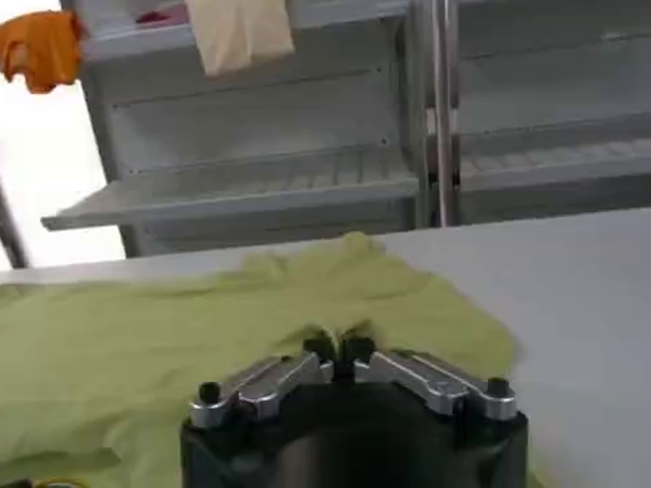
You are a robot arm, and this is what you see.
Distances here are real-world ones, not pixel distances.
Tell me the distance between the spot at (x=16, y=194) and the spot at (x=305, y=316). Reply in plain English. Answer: Roughly 183.8 centimetres in a straight line.
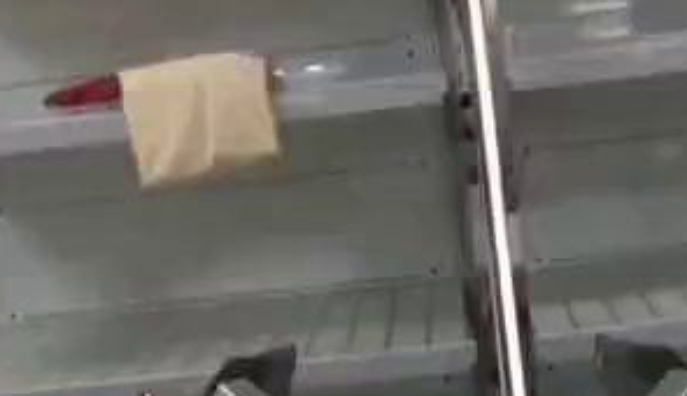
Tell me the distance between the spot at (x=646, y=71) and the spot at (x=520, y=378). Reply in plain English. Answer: Roughly 43.7 centimetres in a straight line.
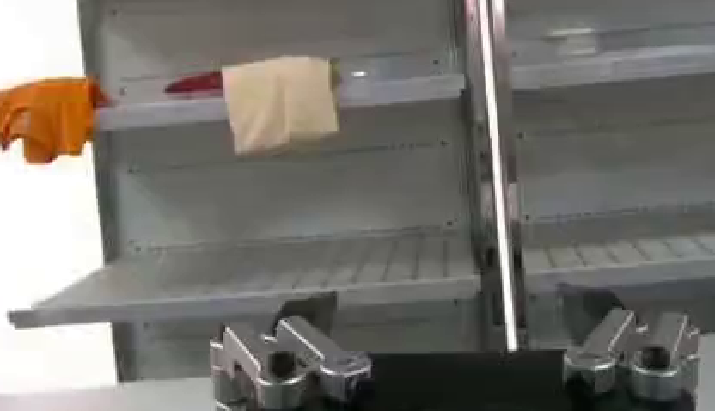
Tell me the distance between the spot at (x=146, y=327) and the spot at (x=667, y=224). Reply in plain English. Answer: Roughly 128.7 centimetres in a straight line.
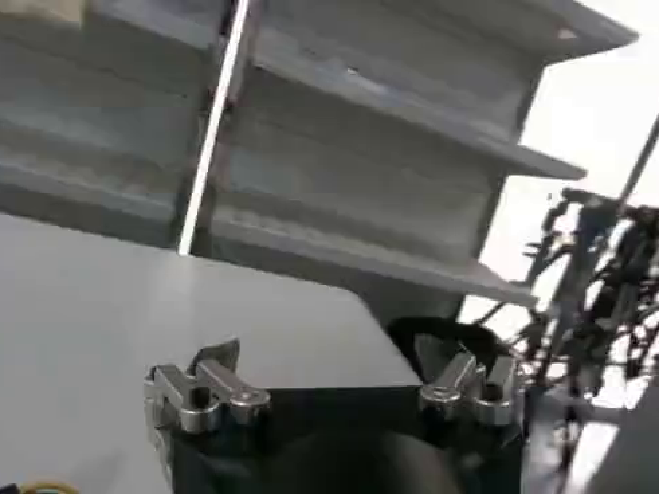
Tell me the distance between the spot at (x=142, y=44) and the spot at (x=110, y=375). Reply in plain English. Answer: Roughly 71.5 centimetres in a straight line.
